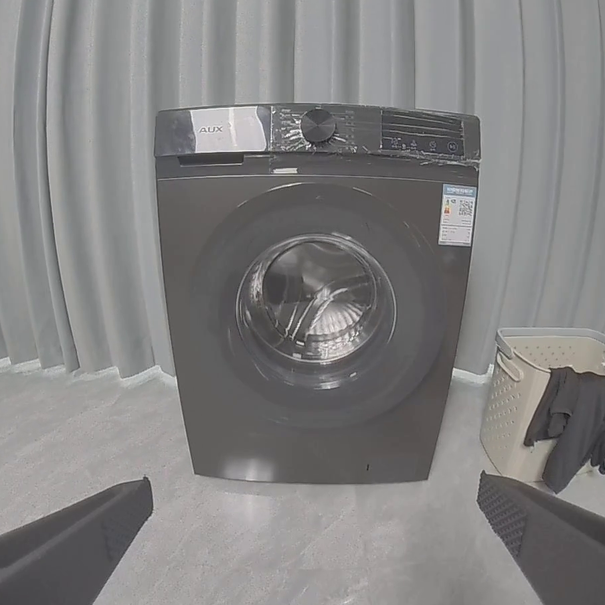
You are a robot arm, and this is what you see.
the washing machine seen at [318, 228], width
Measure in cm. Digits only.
57.7

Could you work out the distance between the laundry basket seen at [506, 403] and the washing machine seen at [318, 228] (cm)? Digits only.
64.4

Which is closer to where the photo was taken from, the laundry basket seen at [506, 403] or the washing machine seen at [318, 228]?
washing machine

